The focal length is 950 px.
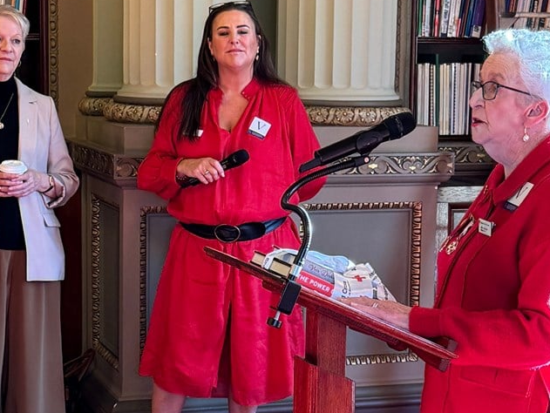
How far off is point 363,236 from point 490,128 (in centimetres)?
169

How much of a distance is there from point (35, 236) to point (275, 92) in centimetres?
90

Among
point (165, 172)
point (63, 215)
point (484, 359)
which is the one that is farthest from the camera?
point (63, 215)

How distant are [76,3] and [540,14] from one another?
197 cm

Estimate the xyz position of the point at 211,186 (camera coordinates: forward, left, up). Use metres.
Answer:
(2.99, 0.20, 0.06)

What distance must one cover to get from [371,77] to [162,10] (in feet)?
2.73

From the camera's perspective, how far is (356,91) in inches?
142

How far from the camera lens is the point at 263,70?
3125 millimetres

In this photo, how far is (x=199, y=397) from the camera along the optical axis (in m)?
3.17

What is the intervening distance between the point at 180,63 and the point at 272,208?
77cm

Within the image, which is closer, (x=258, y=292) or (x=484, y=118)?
(x=484, y=118)

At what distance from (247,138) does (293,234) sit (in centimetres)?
37

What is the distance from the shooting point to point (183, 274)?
3075 mm

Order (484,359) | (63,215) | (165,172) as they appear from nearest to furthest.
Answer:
(484,359) → (165,172) → (63,215)

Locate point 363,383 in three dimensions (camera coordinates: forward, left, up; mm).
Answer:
(3718, -346, -697)

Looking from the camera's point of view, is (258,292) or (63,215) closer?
(258,292)

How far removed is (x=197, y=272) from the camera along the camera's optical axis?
3048 millimetres

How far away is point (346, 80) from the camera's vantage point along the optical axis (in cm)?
361

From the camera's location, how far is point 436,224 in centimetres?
376

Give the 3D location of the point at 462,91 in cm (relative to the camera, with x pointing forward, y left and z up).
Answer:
(453, -90, 55)

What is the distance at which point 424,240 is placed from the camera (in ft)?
12.1

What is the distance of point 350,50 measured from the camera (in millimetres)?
3585

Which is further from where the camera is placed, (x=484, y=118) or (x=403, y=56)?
(x=403, y=56)
